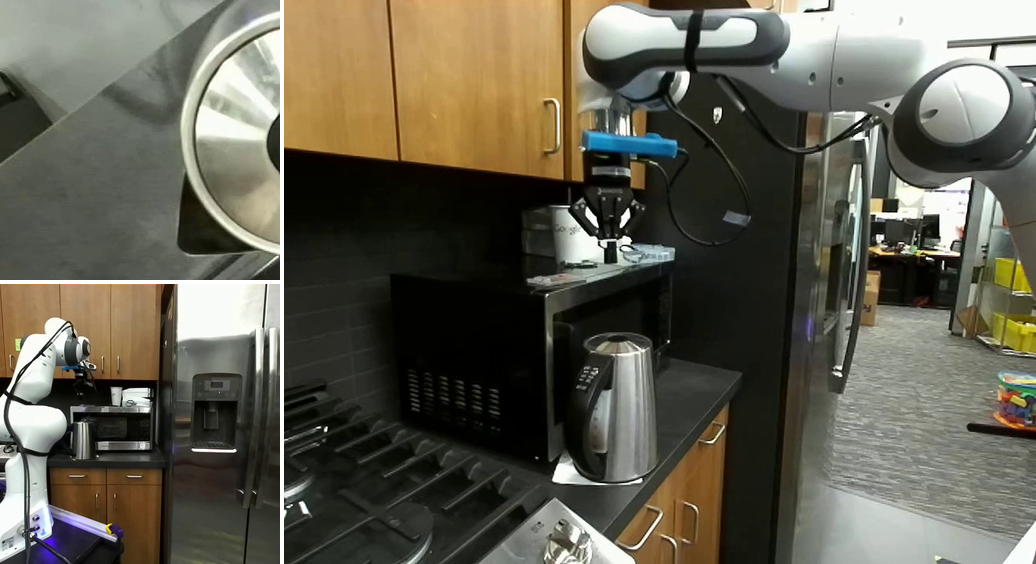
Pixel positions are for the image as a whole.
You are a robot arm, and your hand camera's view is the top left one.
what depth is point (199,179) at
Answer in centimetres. 31.4 cm.
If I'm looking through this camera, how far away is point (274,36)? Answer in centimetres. 29.5 cm.
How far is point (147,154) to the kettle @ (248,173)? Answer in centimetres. 24.9 cm.
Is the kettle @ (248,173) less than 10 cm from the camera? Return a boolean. False
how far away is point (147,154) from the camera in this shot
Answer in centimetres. 55.0 cm.
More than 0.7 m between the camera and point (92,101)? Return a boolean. False
